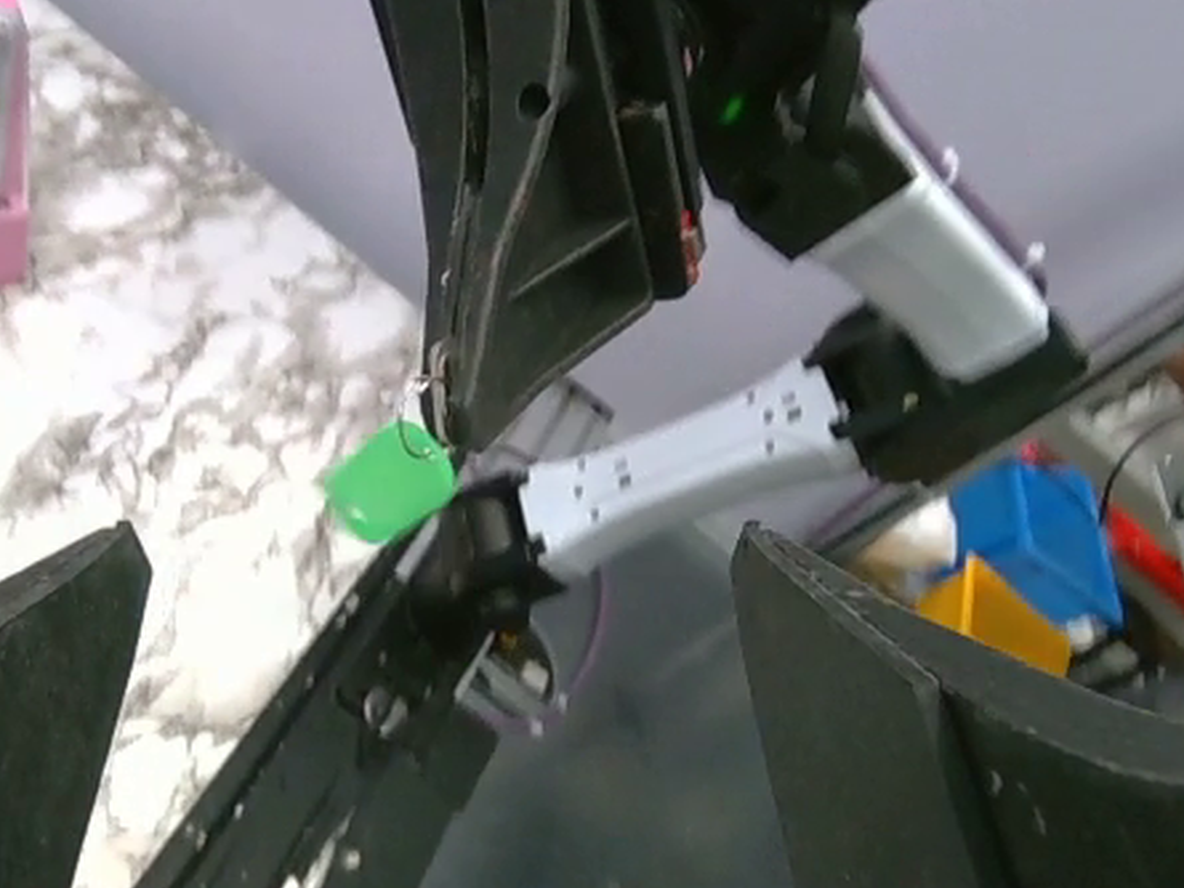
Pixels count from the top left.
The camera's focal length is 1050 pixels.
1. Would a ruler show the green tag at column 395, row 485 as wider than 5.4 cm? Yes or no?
No.
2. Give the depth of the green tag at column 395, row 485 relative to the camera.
22.9 cm.
